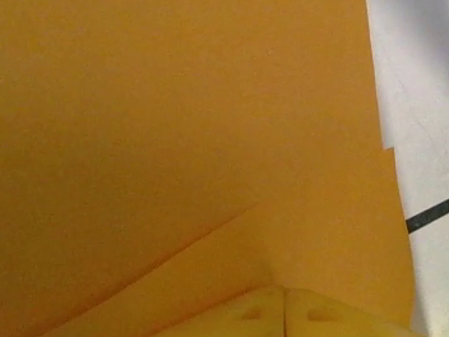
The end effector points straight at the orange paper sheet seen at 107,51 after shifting 2.5 cm left and 5.0 cm up.
